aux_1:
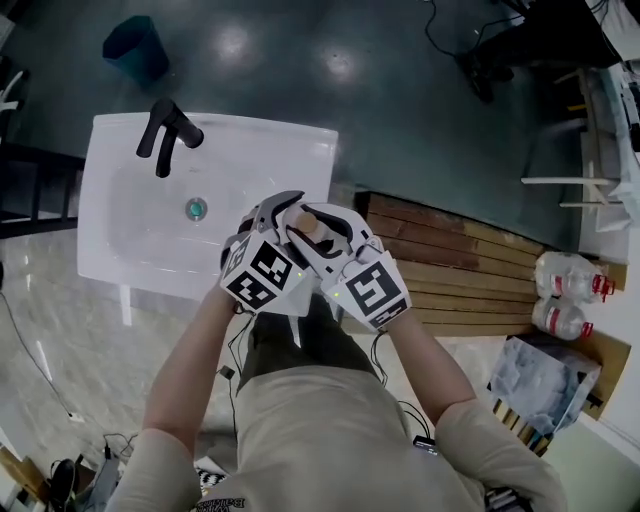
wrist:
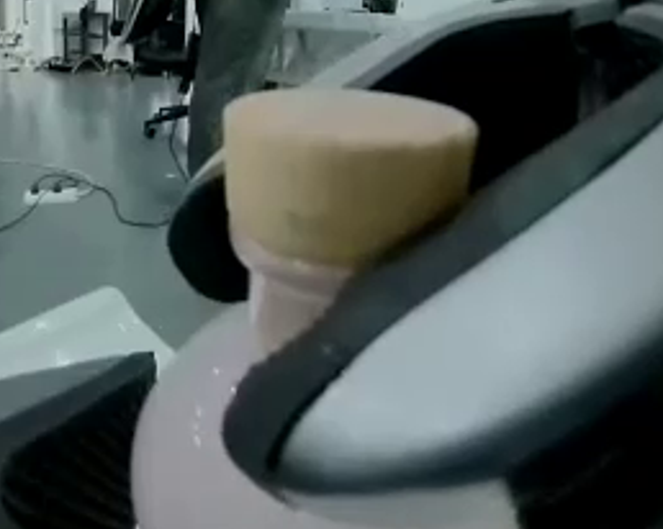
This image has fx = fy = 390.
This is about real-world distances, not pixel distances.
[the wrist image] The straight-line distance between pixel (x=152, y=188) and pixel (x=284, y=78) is 0.9 m.
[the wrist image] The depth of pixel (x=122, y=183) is 1.5 m.
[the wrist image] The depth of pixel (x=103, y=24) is 4.0 m.
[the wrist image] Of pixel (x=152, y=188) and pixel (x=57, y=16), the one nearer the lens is pixel (x=152, y=188).
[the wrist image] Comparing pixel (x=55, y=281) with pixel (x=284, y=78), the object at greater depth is pixel (x=284, y=78).
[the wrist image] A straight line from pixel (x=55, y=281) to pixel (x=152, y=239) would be 0.3 m long.
